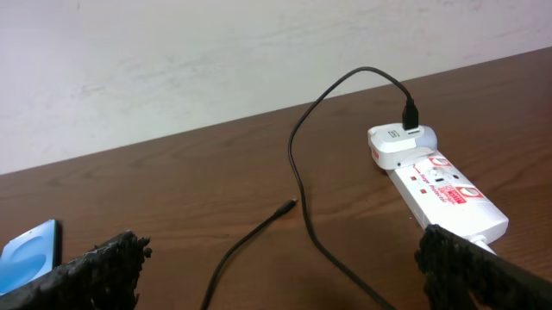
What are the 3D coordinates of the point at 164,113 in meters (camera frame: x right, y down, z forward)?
(-0.243, -0.091, 0.622)

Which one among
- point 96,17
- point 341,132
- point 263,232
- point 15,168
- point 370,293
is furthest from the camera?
point 15,168

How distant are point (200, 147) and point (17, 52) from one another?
409 mm

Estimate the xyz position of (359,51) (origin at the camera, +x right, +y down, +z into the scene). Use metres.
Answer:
(0.172, -0.206, 0.560)

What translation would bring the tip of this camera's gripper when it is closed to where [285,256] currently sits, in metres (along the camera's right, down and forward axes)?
(0.012, 0.073, 0.199)

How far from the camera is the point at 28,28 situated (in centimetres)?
52.8

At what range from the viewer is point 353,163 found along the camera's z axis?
0.40m

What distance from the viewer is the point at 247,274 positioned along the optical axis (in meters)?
0.29

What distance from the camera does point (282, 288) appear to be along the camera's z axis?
26.4 centimetres

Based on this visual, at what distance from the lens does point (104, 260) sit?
77 mm

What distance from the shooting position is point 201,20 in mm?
525

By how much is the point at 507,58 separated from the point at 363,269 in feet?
1.89

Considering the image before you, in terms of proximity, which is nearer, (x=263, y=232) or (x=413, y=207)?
(x=413, y=207)

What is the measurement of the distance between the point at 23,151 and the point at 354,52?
2.614ft

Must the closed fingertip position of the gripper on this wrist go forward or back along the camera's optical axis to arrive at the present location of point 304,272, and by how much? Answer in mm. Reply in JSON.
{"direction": "forward", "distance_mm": 177}

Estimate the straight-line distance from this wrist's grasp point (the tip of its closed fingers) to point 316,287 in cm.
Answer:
18.7

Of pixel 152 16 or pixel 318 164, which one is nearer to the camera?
pixel 318 164

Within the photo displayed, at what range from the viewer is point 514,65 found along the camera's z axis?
1.722 ft

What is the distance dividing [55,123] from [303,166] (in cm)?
58.7

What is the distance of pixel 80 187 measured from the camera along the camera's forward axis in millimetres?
543

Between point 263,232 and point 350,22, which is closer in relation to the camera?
point 263,232

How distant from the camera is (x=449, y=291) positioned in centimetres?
8.3

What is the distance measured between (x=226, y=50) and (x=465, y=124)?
1.428ft

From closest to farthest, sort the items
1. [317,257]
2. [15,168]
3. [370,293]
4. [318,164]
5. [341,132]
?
[370,293] → [317,257] → [318,164] → [341,132] → [15,168]

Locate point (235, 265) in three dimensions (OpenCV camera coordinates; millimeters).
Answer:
(-41, 120, 299)

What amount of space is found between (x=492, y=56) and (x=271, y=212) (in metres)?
0.57

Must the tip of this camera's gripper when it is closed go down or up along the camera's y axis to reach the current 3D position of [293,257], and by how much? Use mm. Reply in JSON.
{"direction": "down", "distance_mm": 73}
